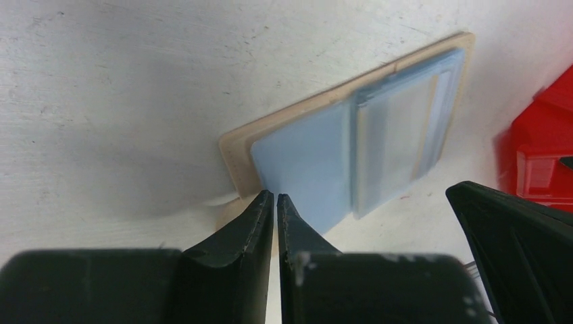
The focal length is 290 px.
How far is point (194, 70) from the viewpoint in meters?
0.110

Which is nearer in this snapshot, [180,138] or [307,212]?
[180,138]

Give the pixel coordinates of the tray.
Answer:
(540, 145)

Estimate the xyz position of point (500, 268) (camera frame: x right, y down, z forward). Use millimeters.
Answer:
(120, 58, 161)

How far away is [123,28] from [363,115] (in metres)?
0.115

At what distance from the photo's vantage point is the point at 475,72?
201 mm

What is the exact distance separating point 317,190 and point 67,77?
13.1 cm

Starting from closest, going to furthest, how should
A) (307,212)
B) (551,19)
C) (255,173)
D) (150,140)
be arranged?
(150,140) → (255,173) → (307,212) → (551,19)

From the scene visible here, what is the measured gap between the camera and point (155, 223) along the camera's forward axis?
5.56 inches

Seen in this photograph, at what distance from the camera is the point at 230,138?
13.3 centimetres

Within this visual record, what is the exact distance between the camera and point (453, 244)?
41.9cm

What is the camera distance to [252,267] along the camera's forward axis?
7.9 centimetres

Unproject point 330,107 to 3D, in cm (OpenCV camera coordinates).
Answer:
(2.3, -2.9, 14.8)

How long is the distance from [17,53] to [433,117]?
8.11 inches

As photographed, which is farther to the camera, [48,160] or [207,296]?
[48,160]

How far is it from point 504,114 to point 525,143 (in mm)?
37

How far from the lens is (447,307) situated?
0.029m

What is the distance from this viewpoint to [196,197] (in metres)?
0.144
